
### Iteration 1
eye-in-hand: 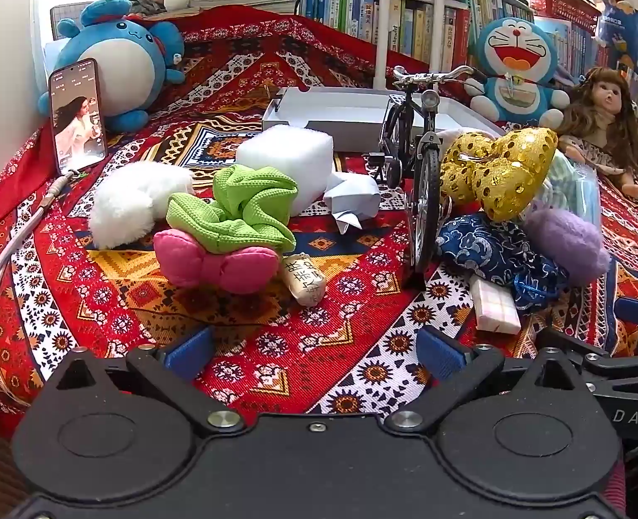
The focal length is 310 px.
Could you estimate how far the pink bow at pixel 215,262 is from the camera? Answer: 14.7 centimeters.
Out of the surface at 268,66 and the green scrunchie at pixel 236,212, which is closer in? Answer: The green scrunchie at pixel 236,212.
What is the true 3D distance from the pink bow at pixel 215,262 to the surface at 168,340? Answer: 5.1 centimeters.
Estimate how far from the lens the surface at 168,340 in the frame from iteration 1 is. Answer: 14.9 centimeters.
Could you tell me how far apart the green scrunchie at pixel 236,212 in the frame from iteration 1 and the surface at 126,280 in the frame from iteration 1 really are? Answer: 8.9 centimeters.

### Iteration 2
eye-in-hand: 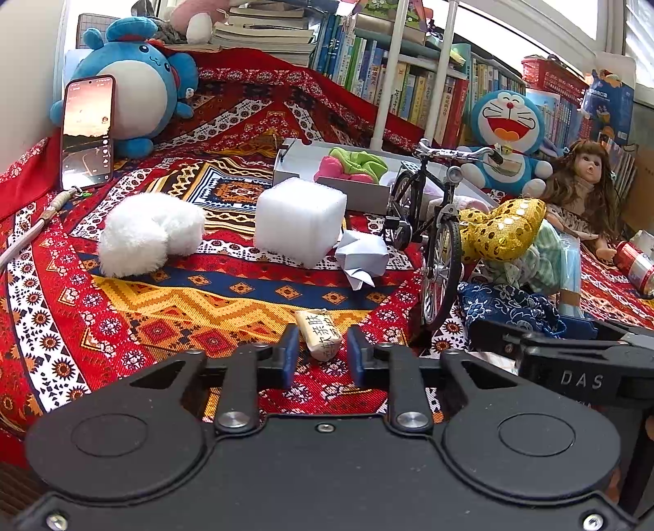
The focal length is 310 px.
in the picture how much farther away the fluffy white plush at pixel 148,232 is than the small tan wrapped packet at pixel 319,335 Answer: 2.7 centimeters.
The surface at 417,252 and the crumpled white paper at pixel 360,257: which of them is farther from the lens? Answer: The surface at 417,252.
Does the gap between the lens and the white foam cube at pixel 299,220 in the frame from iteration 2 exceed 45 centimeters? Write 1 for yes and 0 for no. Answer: 0

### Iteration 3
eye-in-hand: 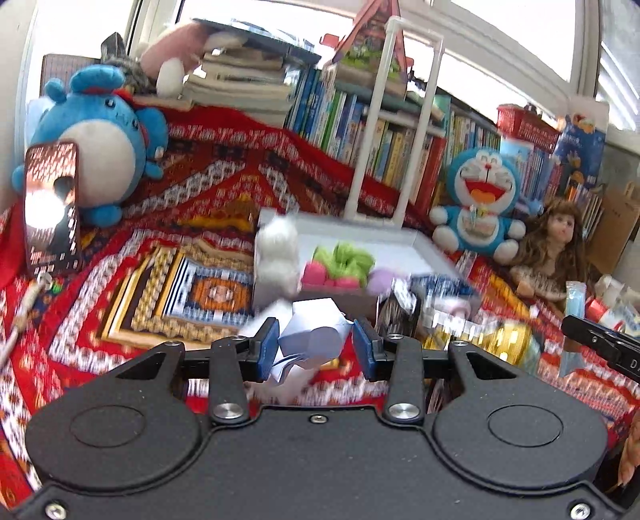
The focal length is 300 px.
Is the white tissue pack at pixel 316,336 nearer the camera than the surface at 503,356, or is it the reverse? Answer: The white tissue pack at pixel 316,336.
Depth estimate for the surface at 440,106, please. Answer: 60.5 centimeters.

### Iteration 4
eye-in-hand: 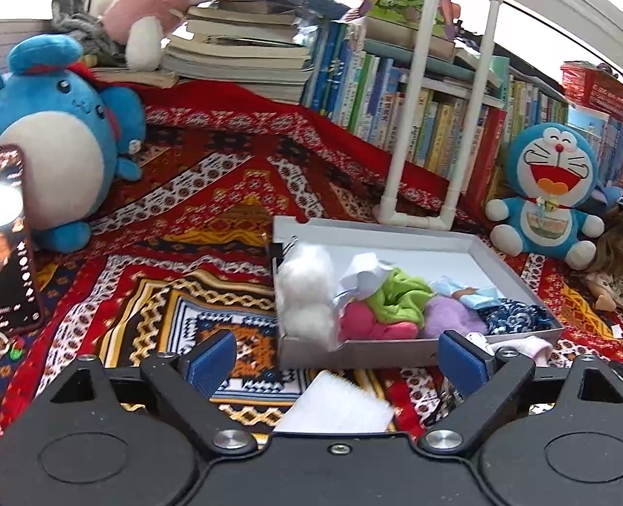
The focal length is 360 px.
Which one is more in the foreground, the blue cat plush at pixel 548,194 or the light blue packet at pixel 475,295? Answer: The light blue packet.
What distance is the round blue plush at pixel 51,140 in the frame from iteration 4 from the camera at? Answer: 27.9 centimeters.
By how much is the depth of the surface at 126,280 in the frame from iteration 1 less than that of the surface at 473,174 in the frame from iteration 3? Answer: 38.3 centimeters.

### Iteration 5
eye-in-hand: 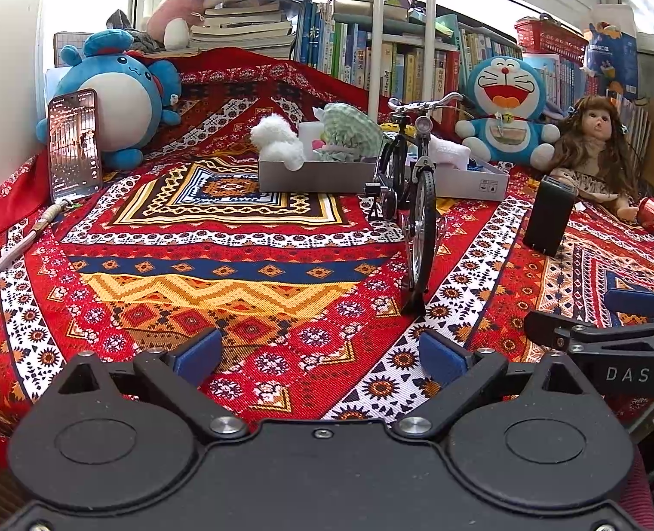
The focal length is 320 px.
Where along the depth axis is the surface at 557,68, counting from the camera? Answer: 55.4 centimeters.
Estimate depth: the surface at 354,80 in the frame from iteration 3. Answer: 53.6 centimeters.
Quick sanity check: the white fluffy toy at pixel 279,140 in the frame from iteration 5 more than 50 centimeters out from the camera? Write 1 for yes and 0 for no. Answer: 0
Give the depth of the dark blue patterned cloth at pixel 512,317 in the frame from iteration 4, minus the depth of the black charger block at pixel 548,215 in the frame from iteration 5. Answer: 7.7 centimeters.
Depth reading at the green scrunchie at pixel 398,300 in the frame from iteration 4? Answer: 32.3 centimeters.
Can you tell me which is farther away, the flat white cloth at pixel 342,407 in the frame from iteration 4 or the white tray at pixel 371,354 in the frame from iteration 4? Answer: The white tray.
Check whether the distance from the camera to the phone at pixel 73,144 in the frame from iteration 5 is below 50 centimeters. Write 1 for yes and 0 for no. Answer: 1
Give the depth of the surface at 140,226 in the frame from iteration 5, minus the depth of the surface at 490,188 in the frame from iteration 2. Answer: -31.8 centimeters.
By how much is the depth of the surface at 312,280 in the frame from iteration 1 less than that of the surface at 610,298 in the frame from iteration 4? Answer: 25.2 centimeters.
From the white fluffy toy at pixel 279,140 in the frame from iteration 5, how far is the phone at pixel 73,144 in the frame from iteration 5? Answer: 29.4 centimeters.
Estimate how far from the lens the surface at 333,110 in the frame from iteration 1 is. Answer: 46.1 centimeters.
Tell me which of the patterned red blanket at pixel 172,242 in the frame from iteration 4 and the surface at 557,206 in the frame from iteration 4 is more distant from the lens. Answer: The surface at 557,206 in the frame from iteration 4.
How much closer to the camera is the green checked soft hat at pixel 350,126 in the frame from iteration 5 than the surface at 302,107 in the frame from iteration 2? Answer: 20.7 centimeters.
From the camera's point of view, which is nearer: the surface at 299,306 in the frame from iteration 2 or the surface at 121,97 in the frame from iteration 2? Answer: The surface at 299,306 in the frame from iteration 2.
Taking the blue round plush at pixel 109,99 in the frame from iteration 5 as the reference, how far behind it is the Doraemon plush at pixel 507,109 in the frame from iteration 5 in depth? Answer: 15.9 centimeters.
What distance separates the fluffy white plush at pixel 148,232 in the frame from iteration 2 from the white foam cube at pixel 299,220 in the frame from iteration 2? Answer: 11.1 centimeters.
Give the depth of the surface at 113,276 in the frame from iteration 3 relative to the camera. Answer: 28.1 centimeters.
